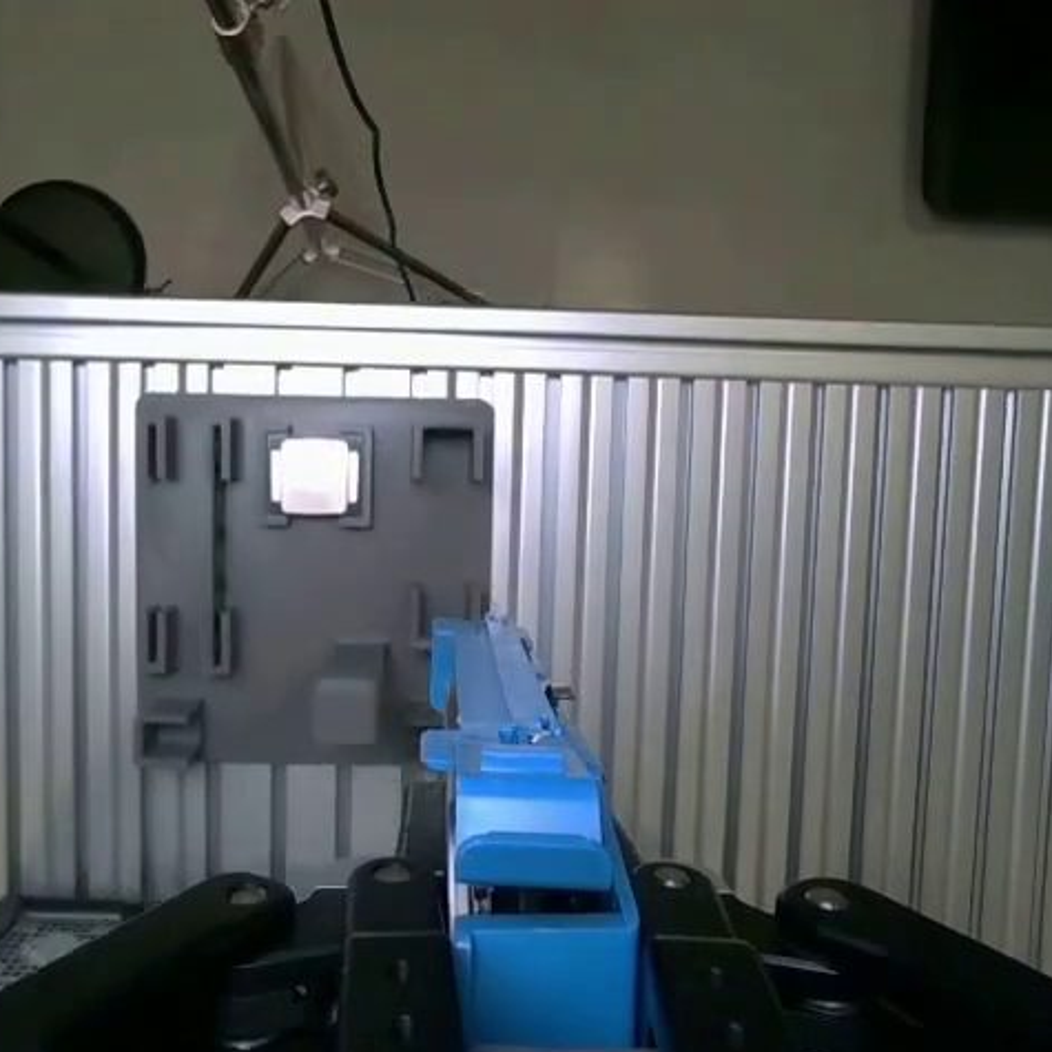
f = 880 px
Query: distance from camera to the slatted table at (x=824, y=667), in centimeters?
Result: Roughly 52.8 cm.
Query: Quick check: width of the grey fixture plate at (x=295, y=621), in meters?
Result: Roughly 0.201 m.
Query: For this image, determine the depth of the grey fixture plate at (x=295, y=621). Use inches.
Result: Roughly 20.0 in.
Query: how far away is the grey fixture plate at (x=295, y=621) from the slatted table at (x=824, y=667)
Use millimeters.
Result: Roughly 318 mm.
